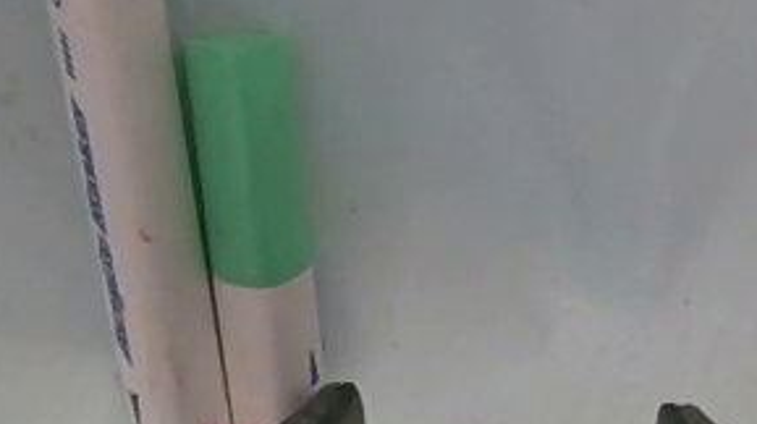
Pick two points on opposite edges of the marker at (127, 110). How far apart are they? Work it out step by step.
Actual size ≈ 1.2 cm
Endpoints: (73, 120), (176, 102)
Apparent size = √((176 - 73)² + (120 - 102)²) = 105 px
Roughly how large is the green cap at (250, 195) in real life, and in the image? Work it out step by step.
Actual size ≈ 3.1 cm
Endpoints: (232, 37), (262, 287)
Apparent size = √((262 - 232)² + (287 - 37)²) = 252 px
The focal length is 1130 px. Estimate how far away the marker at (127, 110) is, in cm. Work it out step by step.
Depth = focal length × actual size / apparent size = 1130 × 1.2 / 105 = 12.9 cm
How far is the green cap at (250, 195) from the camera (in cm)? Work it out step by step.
Depth = focal length × actual size / apparent size = 1130 × 3.1 / 252 = 13.9 cm
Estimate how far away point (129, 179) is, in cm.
13.6
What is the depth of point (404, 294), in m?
0.155
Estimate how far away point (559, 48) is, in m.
0.150
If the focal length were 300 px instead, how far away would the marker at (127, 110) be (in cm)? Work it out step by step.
Depth = focal length × actual size / apparent size = 300 × 1.2 / 105 = 3.4 cm
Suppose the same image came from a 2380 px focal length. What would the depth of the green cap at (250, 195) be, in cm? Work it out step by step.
Depth = focal length × actual size / apparent size = 2380 × 3.1 / 252 = 29.3 cm
